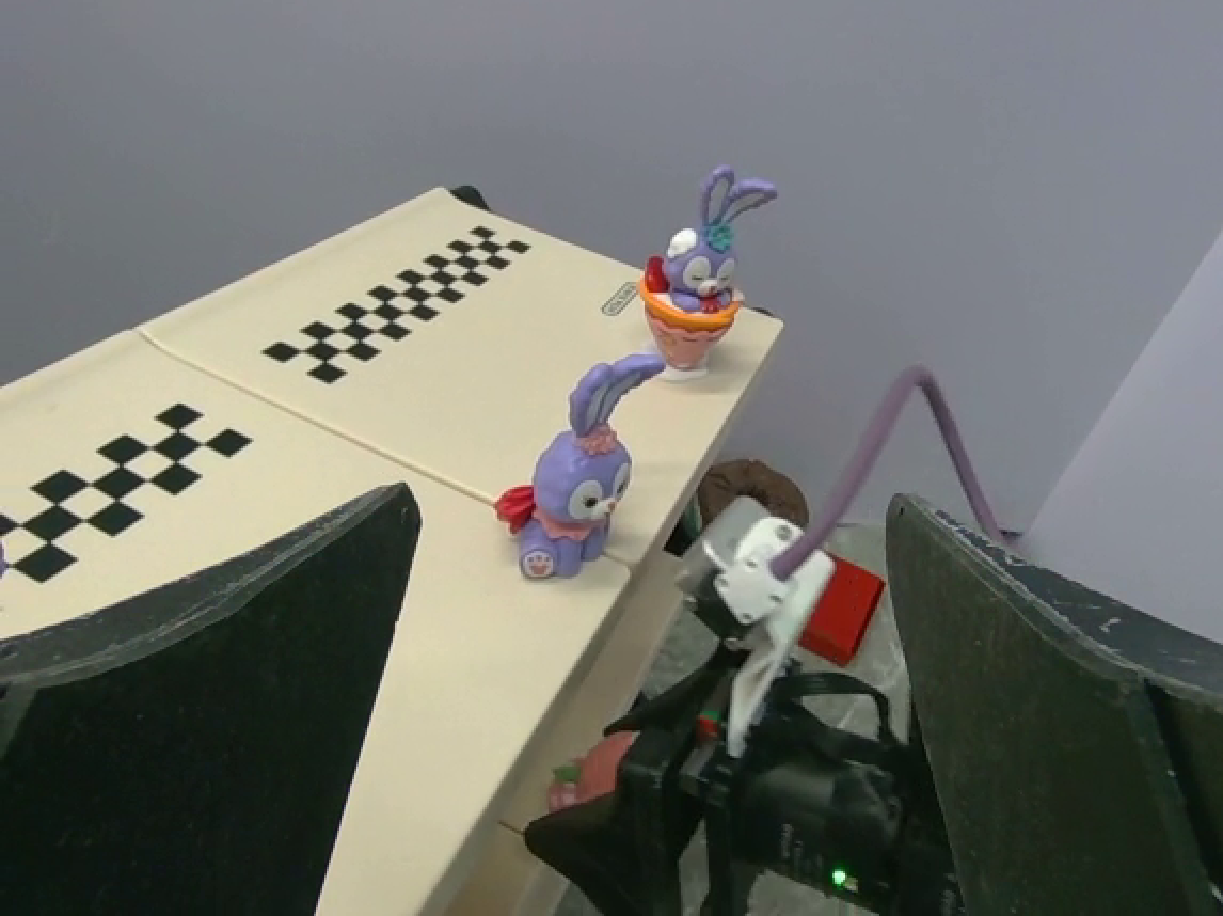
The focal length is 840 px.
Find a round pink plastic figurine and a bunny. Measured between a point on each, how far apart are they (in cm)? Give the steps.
Round pink plastic figurine: pixel (690, 295), depth ≈ 39.5 cm
Bunny: pixel (558, 515), depth ≈ 28.1 cm
Difference in the image plane ≈ 10.0 cm
Depth difference = 39.5 − 28.1 = 11.4 cm
Total distance = √(difference in the image plane² + depth difference²) = √(10.0² + 11.4²) = 15.2 cm
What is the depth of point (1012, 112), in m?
0.76
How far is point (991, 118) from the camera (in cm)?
76.1
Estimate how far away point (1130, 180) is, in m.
0.82
